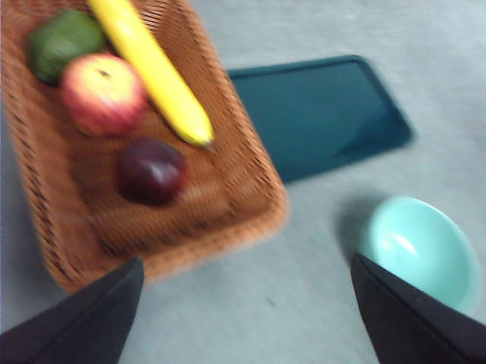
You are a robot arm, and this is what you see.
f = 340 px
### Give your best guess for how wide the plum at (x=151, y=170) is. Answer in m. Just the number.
0.057

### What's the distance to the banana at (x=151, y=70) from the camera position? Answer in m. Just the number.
0.341

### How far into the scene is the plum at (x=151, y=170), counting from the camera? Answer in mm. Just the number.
282

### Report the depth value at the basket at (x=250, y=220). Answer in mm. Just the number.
302

